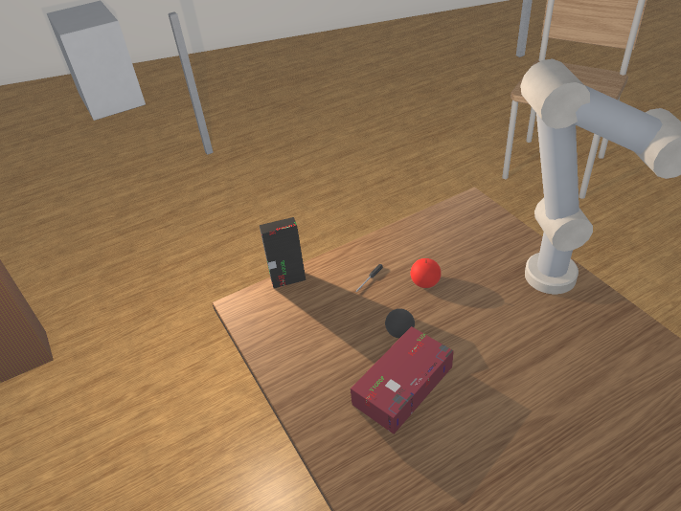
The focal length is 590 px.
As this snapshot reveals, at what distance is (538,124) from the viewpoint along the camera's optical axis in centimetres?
114.3

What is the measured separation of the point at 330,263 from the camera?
1542mm

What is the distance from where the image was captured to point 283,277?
1476 millimetres

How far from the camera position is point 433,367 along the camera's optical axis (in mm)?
1202

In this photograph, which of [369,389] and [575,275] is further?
[575,275]

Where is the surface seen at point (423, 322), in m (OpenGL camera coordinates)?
(0.194, -0.155, -1.371)

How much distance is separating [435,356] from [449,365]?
0.05m

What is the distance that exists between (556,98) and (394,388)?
0.63 meters

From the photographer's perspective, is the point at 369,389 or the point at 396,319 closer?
the point at 369,389

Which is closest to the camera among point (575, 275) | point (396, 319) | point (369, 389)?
point (369, 389)

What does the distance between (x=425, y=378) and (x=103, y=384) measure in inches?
58.56

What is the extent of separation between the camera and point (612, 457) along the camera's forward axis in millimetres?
1093

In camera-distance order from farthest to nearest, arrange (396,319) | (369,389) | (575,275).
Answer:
(575,275)
(396,319)
(369,389)

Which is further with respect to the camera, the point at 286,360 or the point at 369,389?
the point at 286,360

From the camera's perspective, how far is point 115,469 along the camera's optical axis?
1.95m

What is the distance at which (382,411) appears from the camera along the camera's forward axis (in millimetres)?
1141

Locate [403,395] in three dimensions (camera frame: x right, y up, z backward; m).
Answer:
(0.125, -0.276, -1.159)

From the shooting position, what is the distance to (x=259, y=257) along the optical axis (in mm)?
2666

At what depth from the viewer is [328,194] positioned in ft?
9.78

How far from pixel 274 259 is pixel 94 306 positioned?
1416 millimetres

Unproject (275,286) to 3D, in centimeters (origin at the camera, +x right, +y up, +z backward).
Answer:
(-16.4, -7.9, -148.6)

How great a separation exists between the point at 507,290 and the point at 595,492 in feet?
1.67

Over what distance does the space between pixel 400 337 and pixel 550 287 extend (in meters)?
0.40
